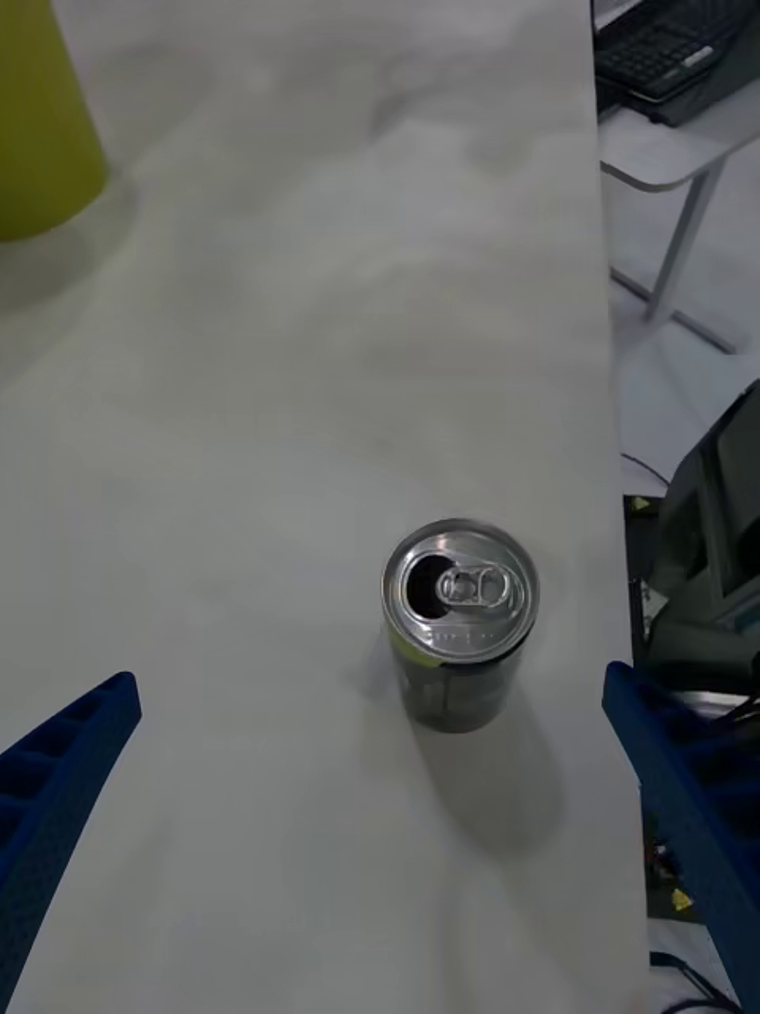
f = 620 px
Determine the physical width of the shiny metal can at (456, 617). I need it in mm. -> About 48 millimeters, judging by the image.
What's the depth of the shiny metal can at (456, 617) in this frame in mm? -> Its depth is about 203 millimeters.
